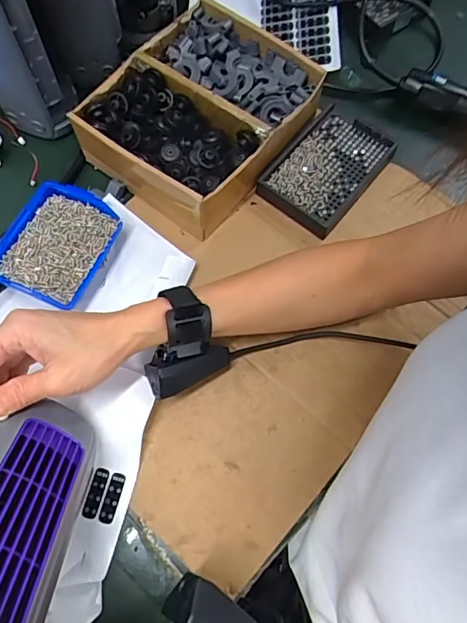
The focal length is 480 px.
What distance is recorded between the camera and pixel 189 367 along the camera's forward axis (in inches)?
16.00

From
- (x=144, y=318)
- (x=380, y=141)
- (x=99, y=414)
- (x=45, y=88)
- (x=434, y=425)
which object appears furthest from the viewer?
(x=380, y=141)

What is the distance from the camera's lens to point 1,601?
0.841 ft

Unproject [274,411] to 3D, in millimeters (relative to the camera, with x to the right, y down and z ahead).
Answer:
(36, 90, 433)

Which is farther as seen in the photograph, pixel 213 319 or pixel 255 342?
pixel 255 342

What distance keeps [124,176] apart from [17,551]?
351 millimetres

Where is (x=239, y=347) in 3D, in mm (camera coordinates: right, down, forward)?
(5, 34, 452)

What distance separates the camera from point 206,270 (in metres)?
0.48

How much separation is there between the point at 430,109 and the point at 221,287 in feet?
1.17

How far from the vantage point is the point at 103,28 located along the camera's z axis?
516 mm

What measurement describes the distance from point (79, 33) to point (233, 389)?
1.328ft

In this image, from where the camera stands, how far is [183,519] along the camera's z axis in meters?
0.40

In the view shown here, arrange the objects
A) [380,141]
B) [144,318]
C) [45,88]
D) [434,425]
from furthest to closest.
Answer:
[380,141] > [45,88] > [144,318] > [434,425]

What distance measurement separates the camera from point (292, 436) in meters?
0.43

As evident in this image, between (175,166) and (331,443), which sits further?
(175,166)

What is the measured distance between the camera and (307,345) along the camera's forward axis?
45.8 centimetres

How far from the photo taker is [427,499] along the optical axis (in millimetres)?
256

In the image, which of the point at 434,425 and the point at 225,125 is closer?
the point at 434,425

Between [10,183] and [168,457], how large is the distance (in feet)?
1.11

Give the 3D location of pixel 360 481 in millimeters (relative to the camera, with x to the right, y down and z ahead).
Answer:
(87, 116, 330)

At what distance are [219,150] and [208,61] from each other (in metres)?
0.11

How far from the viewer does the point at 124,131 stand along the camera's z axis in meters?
0.48

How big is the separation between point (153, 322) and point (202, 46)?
0.34 m
